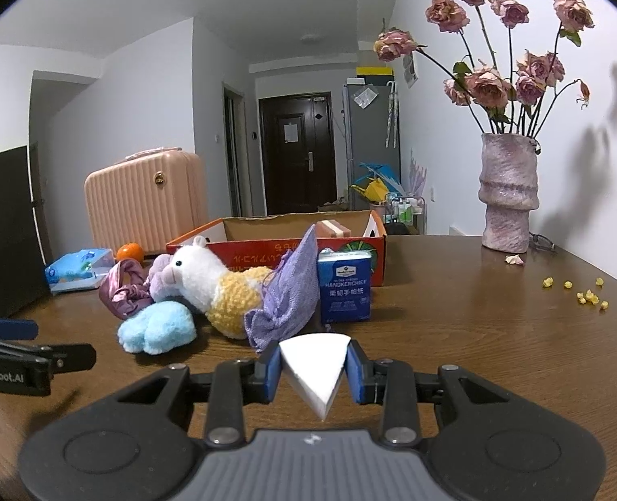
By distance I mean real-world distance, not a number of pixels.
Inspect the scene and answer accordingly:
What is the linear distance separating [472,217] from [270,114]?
165.87 inches

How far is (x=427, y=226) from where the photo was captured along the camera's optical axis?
2.01 metres

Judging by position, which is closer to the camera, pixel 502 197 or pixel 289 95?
pixel 502 197

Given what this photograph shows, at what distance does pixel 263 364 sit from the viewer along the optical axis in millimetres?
103

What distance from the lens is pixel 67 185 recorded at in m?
2.89

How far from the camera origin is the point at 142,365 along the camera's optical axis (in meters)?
0.25

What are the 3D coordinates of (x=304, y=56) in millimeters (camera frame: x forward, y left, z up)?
(3991, 72, 3037)

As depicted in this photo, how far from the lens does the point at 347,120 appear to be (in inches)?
113.80

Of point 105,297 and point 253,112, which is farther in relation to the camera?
point 253,112

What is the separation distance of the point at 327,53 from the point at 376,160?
7.603 ft

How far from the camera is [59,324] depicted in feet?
1.10

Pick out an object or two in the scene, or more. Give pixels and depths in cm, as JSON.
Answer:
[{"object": "white wedge-shaped sponge", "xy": [316, 371], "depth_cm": 11.8}, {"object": "wooden table", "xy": [475, 349], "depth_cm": 24.5}]

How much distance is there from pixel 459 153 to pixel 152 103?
2875 millimetres

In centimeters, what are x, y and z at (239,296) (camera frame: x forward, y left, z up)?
(27.5, 6.5, -4.3)

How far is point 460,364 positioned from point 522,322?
12.3 cm

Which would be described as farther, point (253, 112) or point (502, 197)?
point (253, 112)

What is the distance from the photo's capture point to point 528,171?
1.492ft

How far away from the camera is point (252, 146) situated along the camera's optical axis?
440.1 cm
